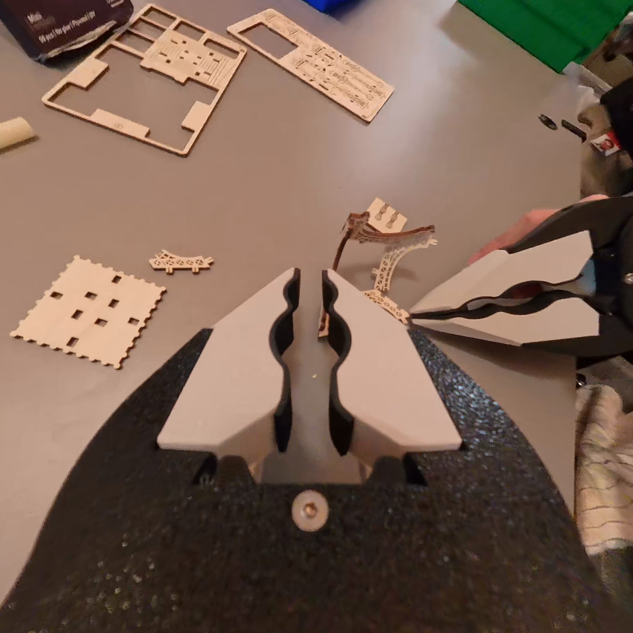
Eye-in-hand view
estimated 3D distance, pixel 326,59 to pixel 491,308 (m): 0.317
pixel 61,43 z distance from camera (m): 0.194
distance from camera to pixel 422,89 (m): 0.363
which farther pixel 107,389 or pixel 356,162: pixel 356,162
